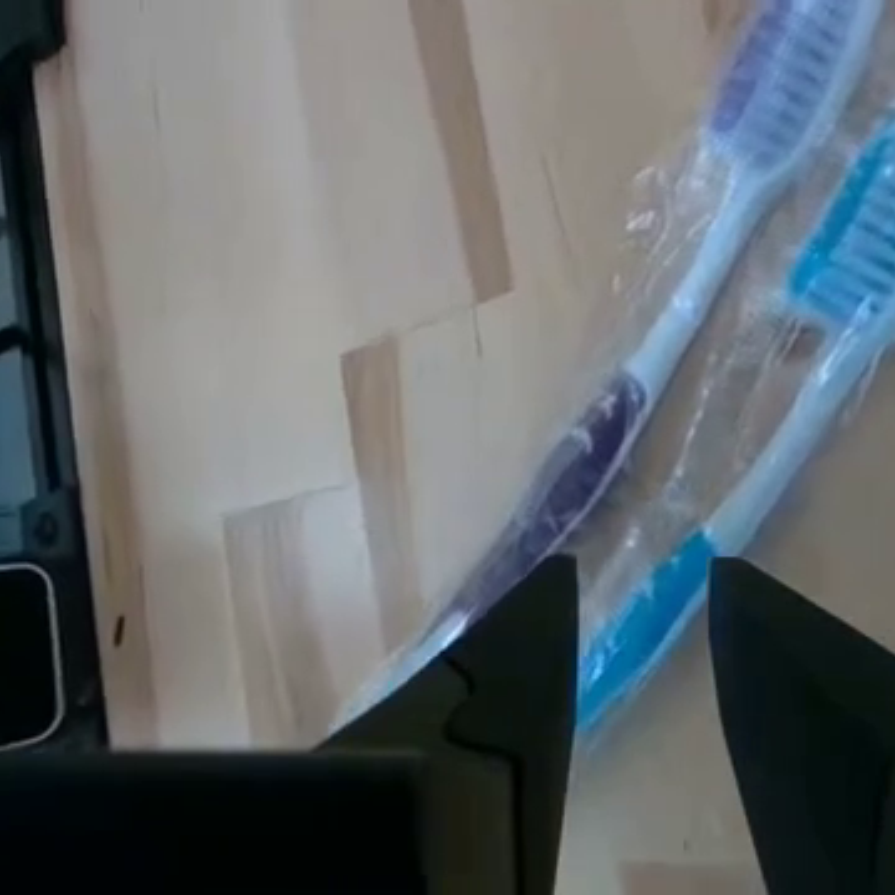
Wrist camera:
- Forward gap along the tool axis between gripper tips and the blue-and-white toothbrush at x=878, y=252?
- 0.014 m.
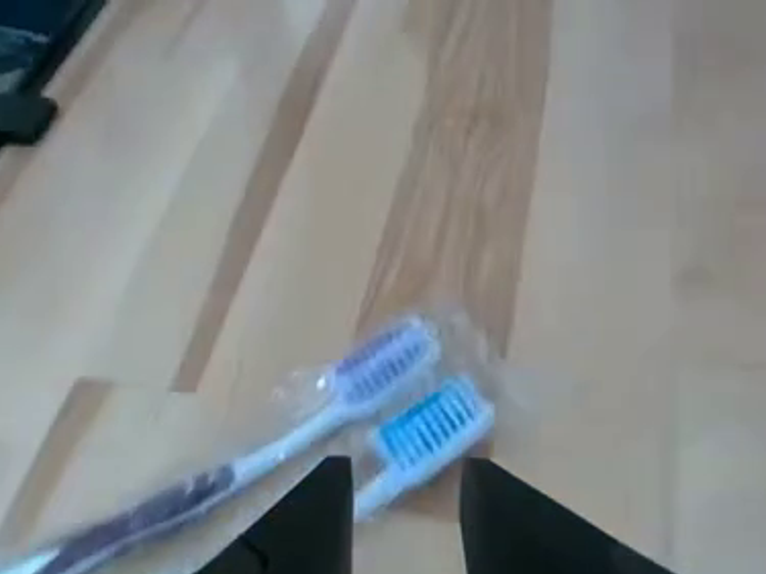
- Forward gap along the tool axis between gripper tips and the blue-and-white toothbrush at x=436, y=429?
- 0.060 m.
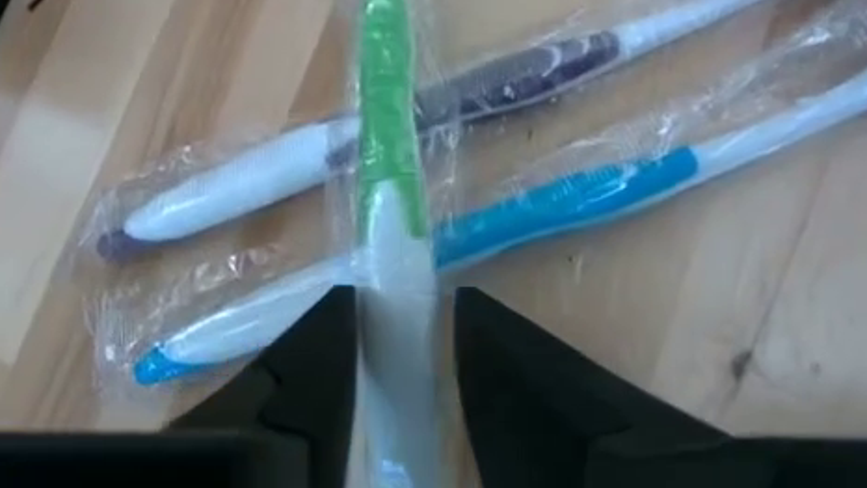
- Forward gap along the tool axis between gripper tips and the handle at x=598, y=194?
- 0.007 m.
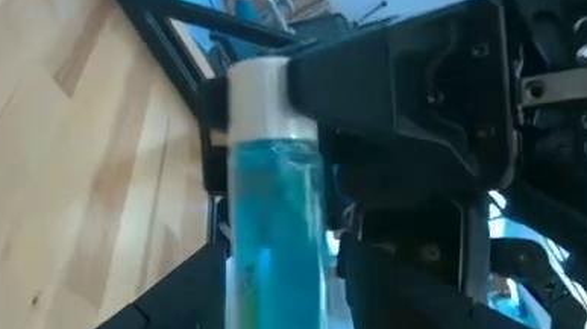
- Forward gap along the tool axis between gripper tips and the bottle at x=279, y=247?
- 0.013 m.
